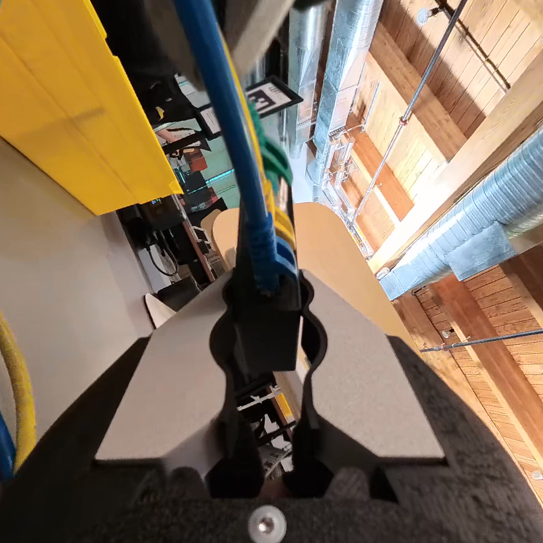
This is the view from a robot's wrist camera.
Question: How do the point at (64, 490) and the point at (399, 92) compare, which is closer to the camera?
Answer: the point at (64, 490)

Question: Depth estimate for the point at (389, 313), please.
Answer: 478 mm

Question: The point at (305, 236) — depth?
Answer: 482 mm

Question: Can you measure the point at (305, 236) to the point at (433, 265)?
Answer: 3024 mm

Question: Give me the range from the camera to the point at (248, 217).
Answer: 91 mm

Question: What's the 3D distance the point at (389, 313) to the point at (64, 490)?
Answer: 476 mm

